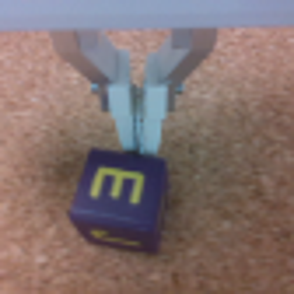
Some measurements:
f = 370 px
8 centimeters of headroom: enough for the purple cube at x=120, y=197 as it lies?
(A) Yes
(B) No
(A)
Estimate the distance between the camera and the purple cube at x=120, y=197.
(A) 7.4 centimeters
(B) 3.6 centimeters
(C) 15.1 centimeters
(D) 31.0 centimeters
(C)
